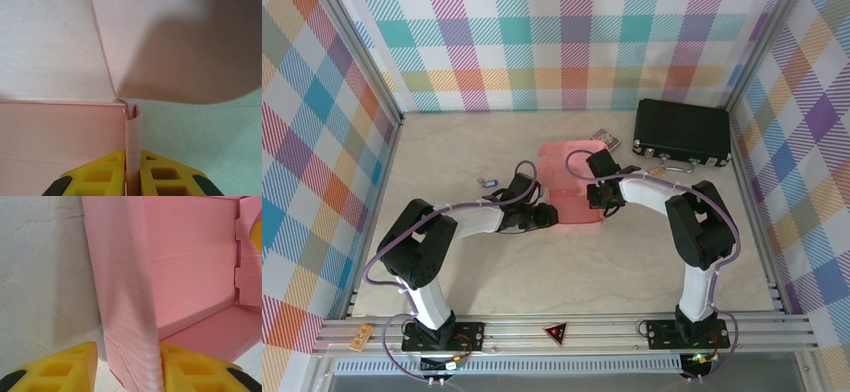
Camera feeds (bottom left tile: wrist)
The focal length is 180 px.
Input: Camera distance of the paper box at pixel (189, 266)? Roughly is fine. Write numbers in words.
Output: Thirteen centimetres.
Input: how far to strafe and how far to raise or lower to aim at the paper box at pixel (189, 266)
Roughly is fine. Write numbers in words.
Output: Right five centimetres and up three centimetres.
